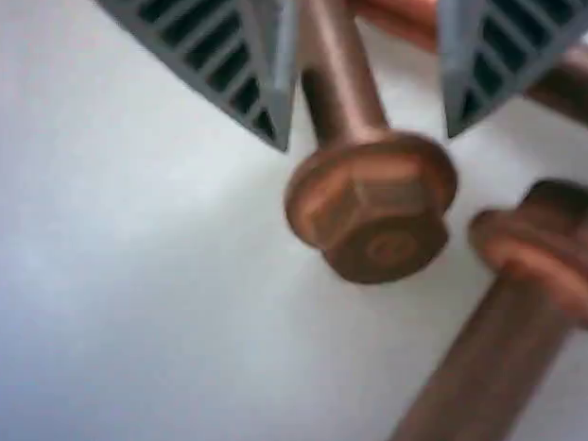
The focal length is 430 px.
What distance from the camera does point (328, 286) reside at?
0.477ft

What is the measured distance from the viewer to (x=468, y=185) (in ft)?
0.411

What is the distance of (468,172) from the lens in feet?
0.406

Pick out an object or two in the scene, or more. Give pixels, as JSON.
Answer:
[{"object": "copper bolt", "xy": [371, 204]}]

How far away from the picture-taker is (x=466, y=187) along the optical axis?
126 millimetres
